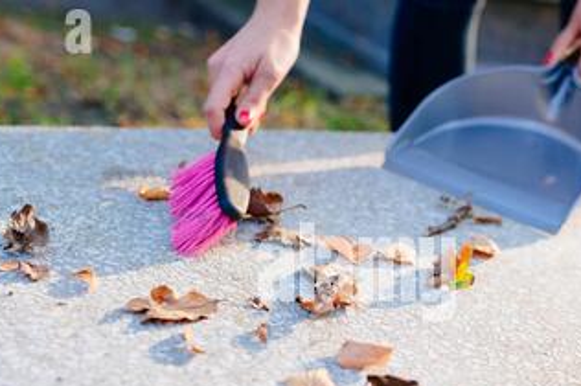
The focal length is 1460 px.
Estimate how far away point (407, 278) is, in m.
1.32
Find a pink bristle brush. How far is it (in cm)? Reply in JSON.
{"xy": [212, 192], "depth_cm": 132.3}
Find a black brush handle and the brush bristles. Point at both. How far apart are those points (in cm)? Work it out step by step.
Black brush handle: pixel (232, 170), depth: about 132.0 cm
Brush bristles: pixel (197, 210), depth: about 132.4 cm
Gap across the image: about 4.8 cm
Depth gap = 132.4 - 132.0 = 0.4 cm
Total distance = sqrt(gap across the image^2 + depth gap^2) = sqrt(4.8^2 + 0.4^2) = 4.8 cm
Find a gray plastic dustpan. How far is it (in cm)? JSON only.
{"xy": [512, 142], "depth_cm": 160.0}
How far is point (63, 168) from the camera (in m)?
1.44
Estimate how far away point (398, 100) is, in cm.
176.5
